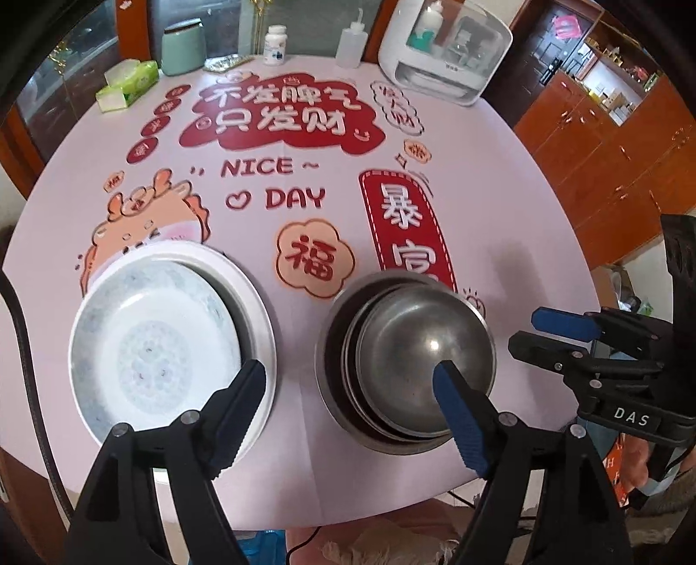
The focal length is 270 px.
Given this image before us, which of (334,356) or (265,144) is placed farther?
(265,144)

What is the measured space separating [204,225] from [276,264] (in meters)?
0.096

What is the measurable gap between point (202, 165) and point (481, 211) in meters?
0.403

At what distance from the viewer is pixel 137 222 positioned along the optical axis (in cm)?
23.5

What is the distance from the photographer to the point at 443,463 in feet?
0.721

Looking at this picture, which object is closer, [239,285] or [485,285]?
[239,285]

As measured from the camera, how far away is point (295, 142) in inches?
12.84

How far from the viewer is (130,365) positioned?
17.4 centimetres

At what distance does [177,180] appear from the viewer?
0.265 meters

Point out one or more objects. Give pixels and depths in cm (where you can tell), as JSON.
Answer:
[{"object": "green canister", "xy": [183, 48]}, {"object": "tissue box", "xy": [128, 83]}, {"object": "white appliance", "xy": [444, 52]}, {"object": "round table", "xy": [500, 209], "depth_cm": 37.8}, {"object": "pill bottle", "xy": [275, 46]}, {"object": "squeeze bottle", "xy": [353, 46]}]

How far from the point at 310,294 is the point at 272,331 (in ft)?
0.165

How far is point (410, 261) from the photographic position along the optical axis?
29.3cm

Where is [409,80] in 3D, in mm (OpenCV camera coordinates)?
(143, -491, 455)

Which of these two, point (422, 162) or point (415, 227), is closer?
point (415, 227)

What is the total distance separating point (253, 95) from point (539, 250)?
1.876 ft

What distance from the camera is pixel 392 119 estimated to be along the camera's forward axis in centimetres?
40.2

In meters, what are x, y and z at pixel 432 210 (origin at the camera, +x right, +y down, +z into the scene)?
(0.114, -0.113, 0.332)

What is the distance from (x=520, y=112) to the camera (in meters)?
1.863
